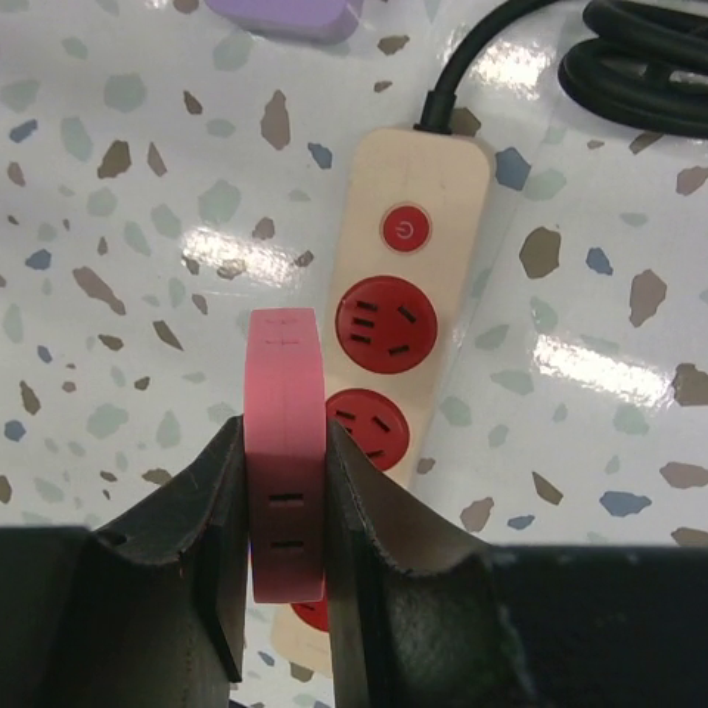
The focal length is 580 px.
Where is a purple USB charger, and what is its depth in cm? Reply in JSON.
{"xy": [311, 22], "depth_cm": 18.0}
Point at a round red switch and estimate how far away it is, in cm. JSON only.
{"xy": [406, 224], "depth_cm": 19.4}
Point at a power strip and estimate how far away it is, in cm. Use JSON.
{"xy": [419, 185], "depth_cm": 19.1}
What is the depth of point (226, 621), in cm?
10.1
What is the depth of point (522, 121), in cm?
20.1
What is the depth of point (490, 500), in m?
0.26
